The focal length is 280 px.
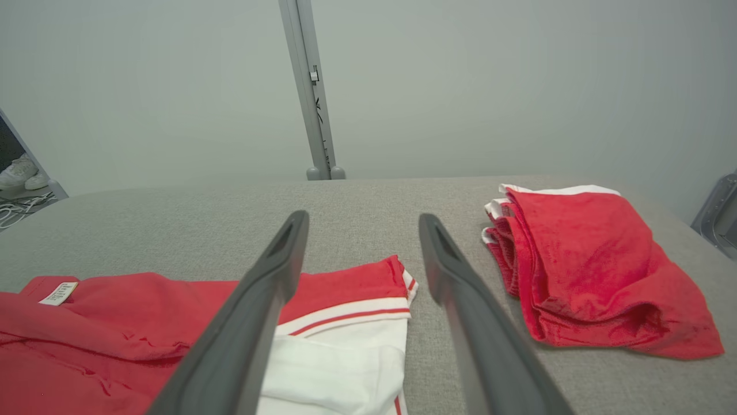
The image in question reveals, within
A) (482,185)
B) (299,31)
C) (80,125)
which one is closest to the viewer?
(482,185)

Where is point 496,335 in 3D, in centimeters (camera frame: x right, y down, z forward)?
(3.0, 2.9, 6.4)

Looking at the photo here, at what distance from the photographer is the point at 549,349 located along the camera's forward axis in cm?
20.8

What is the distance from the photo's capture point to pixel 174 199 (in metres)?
0.476

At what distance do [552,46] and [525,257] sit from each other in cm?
54.9

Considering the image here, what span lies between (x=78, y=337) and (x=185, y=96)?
0.690m

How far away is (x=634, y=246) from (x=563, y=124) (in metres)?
0.502

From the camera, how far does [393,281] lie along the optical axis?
0.813 feet

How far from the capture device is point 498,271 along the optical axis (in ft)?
0.886

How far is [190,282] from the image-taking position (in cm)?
28.5

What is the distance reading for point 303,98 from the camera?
2.263 feet

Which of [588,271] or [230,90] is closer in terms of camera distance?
[588,271]

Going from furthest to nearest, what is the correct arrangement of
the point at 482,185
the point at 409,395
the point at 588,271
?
the point at 482,185 → the point at 588,271 → the point at 409,395

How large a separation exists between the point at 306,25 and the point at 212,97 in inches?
12.19

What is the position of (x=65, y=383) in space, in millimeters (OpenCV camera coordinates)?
(-226, 132, 198)

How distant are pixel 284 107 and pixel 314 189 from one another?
360mm

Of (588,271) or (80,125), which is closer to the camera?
(588,271)

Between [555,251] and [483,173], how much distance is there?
0.541 metres

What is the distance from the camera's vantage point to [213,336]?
6.1cm

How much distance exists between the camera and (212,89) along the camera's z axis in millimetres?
705

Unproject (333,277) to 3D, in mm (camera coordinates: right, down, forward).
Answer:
(-29, 63, 252)

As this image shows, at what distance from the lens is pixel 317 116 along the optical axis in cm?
72.0

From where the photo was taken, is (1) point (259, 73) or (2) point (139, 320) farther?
(1) point (259, 73)
